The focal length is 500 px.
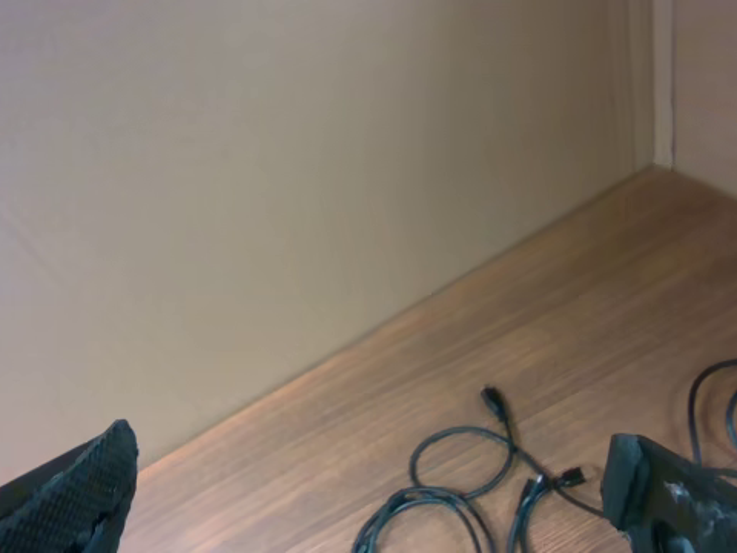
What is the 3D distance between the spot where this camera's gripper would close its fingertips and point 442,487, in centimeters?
48.7

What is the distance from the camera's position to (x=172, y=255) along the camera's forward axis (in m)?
0.583

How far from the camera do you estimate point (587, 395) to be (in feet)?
1.775

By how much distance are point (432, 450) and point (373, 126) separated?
381 millimetres

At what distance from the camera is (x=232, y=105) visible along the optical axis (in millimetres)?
516

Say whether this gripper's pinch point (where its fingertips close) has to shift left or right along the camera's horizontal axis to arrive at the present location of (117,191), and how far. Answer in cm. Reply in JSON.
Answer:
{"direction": "left", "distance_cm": 26.4}

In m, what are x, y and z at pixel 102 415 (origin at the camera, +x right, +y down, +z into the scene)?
(-0.356, 0.186, 0.670)

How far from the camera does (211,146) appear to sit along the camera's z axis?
531 millimetres

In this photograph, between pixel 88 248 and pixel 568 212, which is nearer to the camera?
pixel 88 248

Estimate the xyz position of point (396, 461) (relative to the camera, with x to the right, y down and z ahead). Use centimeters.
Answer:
(3.4, 21.5, 57.9)

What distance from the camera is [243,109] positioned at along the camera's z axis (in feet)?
1.710

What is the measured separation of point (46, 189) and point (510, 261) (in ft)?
1.910

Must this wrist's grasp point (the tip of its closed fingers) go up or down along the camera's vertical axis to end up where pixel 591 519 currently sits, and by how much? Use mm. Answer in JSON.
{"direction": "down", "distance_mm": 192}

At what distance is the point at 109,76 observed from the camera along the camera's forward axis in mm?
466

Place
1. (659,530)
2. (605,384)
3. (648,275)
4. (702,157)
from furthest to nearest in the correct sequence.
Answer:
(702,157)
(648,275)
(605,384)
(659,530)

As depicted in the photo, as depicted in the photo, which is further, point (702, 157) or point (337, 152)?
point (702, 157)

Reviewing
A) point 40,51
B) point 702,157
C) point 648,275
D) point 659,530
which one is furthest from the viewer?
point 702,157

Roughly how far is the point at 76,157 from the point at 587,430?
58.9 centimetres

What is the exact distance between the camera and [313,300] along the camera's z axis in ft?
2.251

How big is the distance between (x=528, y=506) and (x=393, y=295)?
339 mm

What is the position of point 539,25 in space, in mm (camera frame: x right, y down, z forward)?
(202, -296, 578)

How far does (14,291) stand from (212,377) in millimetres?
260

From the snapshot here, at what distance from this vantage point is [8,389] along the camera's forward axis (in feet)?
1.978

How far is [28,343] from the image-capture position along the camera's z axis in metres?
0.581

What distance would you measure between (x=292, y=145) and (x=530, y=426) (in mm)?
408

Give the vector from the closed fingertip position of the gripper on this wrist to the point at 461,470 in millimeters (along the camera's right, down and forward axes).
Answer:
(100, 176, 444)

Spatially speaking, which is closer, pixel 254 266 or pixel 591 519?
pixel 591 519
